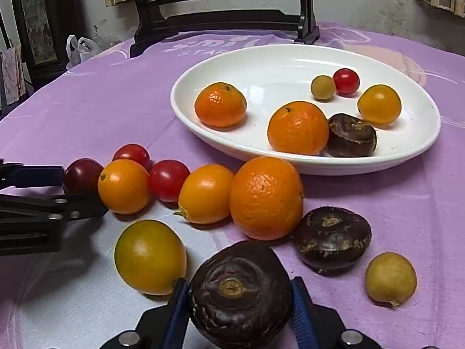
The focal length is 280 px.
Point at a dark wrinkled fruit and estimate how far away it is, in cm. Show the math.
Location: (239, 289)
Endpoints: (198, 329), (284, 269)
Apparent span = √((284 − 198)² + (329 − 269)²) = 105 px
True span ≈ 4.2 cm
Distance = focal length × true span ÷ apparent span = 280 × 4.2 ÷ 105 = 11.2 cm
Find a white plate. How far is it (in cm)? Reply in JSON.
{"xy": [274, 75], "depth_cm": 30.7}
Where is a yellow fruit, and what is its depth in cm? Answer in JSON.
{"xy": [150, 257], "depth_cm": 12.9}
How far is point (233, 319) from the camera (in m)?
0.099
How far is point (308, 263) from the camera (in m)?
0.139
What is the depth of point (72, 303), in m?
0.143
